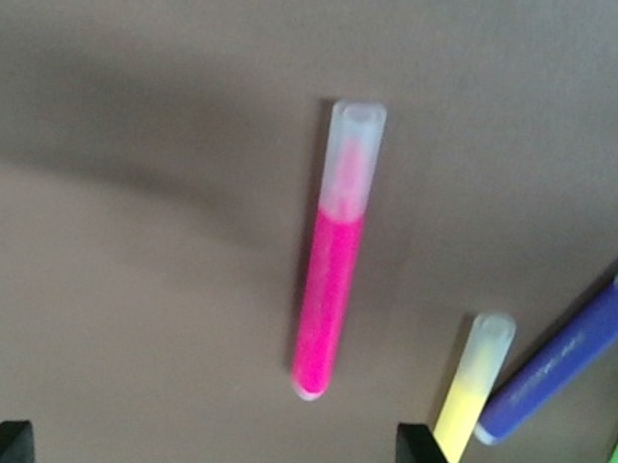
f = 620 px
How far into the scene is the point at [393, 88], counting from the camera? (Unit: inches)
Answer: ~7.1 inches
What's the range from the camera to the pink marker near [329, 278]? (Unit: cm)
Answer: ~21.5 centimetres
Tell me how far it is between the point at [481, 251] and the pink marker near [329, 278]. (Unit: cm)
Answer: ~5.5 centimetres
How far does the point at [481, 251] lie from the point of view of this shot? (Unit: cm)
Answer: ~22.4 centimetres
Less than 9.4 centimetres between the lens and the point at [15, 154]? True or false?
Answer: false
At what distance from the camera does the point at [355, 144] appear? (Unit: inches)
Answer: ~7.2 inches
